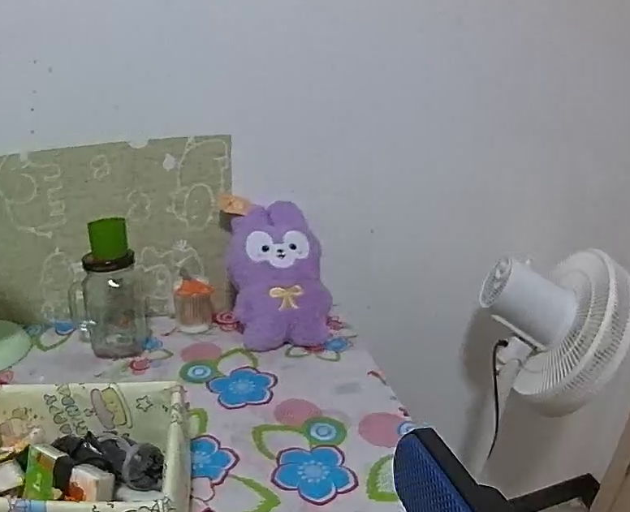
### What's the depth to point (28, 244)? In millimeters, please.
701 millimetres

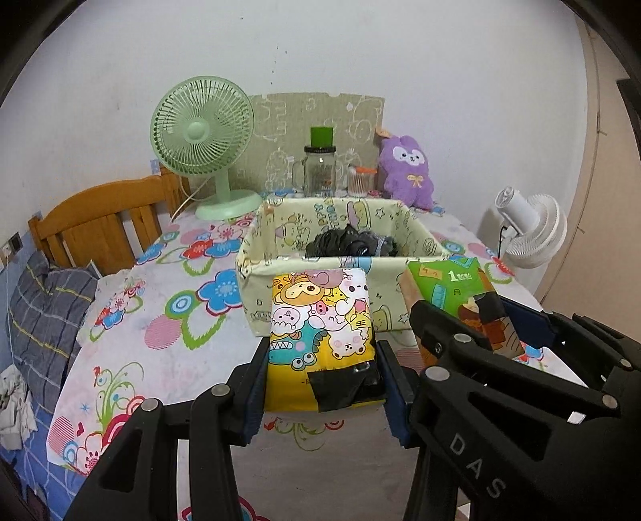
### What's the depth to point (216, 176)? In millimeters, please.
508 millimetres

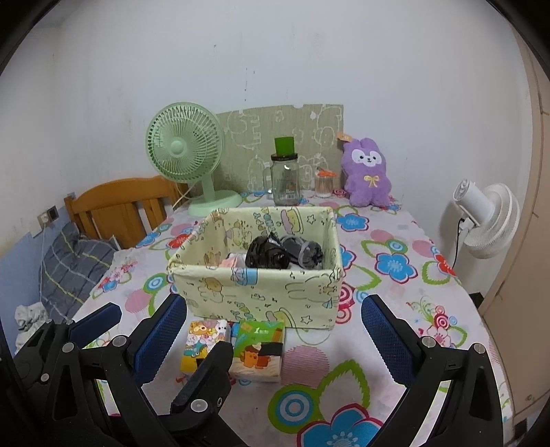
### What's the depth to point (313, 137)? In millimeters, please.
610 millimetres

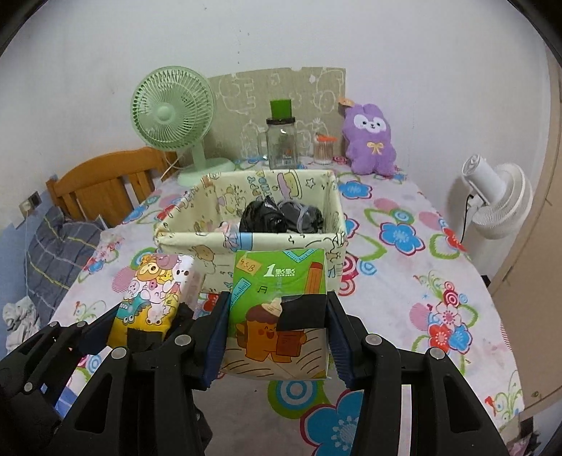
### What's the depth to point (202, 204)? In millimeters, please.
310 millimetres

